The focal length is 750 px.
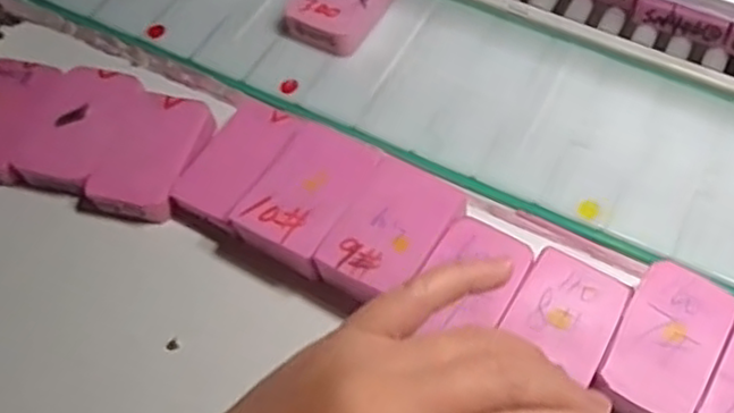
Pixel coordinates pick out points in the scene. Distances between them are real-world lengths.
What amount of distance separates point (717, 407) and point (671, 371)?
0.081ft

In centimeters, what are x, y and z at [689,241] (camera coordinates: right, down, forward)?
(17.0, 1.9, 37.6)

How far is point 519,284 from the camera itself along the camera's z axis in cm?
35.6

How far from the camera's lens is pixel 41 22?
0.518 meters

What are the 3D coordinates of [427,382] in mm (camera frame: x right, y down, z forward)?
(20, 54, 236)

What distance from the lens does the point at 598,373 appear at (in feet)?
1.084

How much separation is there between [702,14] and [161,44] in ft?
1.096

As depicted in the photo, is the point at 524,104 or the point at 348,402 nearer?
the point at 348,402

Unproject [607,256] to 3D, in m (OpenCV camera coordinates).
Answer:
(0.128, 0.027, 0.387)

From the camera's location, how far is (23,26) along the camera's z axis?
519mm

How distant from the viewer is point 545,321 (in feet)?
1.134

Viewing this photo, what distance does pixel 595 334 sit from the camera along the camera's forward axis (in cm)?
34.0

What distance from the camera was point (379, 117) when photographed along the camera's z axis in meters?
0.439

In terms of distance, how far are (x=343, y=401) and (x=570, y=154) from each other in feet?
0.755

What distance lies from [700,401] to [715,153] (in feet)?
0.485

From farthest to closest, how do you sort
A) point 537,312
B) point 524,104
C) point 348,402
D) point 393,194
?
point 524,104 → point 393,194 → point 537,312 → point 348,402

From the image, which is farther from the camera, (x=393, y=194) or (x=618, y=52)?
(x=618, y=52)

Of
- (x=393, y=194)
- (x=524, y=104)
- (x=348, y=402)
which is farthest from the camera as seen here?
(x=524, y=104)

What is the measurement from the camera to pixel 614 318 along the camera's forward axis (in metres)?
0.342

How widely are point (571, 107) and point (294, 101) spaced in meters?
0.162

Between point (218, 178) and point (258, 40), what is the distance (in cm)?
10.6

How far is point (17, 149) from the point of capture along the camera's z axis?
449 millimetres

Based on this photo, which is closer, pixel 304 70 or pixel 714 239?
pixel 714 239
